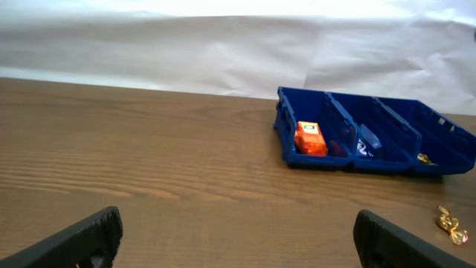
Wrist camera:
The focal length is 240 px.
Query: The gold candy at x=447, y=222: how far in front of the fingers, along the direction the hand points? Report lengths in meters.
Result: 0.178 meters
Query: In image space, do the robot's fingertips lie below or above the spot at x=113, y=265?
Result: above
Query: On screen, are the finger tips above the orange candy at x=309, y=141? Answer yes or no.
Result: no
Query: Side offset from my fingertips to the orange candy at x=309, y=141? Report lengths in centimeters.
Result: right 10.6 centimeters
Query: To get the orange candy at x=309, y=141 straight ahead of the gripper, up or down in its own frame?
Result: down
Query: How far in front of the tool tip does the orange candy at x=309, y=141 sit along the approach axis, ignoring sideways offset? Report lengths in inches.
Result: 11.0 inches
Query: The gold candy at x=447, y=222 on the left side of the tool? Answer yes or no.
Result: no
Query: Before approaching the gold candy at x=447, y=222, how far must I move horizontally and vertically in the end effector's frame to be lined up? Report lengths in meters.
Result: right 0.272 meters; down 0.170 meters
